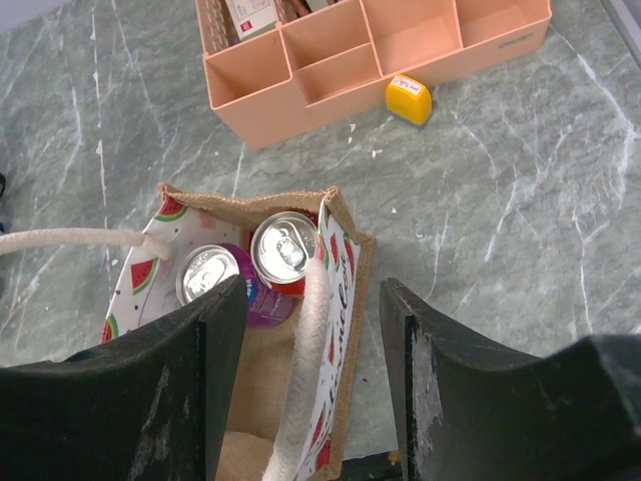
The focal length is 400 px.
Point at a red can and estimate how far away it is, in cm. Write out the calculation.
Location: (285, 246)
Edge pixels: (270, 288), (292, 212)
Span in the image = sqrt((292 - 270)^2 + (288 - 212)^2) = 79 px
Real span: about 5.9 cm
Depth = focal length * real span / span in the image = 400 * 5.9 / 79 = 29.9 cm
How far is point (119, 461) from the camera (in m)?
0.064
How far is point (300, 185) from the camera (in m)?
0.427
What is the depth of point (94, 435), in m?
0.057
